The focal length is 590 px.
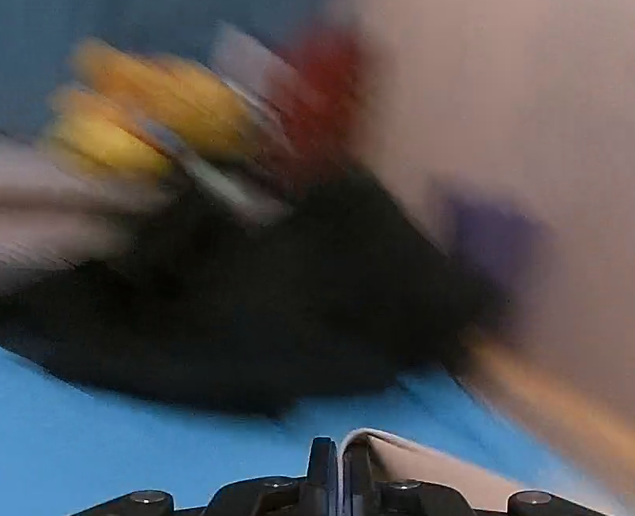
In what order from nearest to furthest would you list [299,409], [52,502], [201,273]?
[52,502]
[299,409]
[201,273]

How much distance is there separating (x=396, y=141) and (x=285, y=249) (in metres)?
0.667

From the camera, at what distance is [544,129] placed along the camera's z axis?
1148 mm

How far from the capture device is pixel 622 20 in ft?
3.176

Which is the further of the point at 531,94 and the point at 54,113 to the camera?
the point at 54,113

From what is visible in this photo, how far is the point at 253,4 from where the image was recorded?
1729 mm

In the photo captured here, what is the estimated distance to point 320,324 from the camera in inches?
25.16

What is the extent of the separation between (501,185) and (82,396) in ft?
3.197

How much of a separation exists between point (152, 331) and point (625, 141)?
87.9cm

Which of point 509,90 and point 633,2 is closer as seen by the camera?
point 633,2

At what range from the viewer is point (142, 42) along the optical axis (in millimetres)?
1629

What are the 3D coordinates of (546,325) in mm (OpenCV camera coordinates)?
(465, 130, 1132)

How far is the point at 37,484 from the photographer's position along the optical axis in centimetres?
41.2

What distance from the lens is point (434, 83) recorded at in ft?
4.180

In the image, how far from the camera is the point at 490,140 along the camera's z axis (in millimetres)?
1268

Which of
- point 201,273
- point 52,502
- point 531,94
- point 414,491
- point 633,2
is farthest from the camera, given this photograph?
point 531,94

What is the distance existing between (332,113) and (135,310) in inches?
26.25

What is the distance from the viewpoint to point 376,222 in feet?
2.229

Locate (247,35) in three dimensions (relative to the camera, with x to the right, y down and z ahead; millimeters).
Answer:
(-192, -607, 1529)

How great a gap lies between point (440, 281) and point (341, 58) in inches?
25.97

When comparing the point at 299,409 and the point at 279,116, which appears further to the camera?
the point at 279,116

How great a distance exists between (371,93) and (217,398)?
82.4 cm

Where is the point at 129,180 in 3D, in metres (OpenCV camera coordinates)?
(-0.345, -0.147, 1.049)
